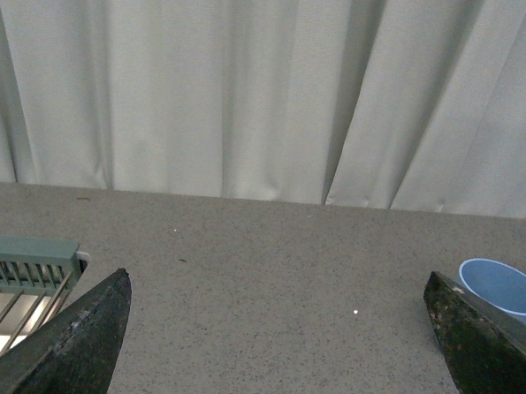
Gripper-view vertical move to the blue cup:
down
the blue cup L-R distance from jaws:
right: 28.0 centimeters
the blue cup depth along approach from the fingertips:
23.0 centimeters
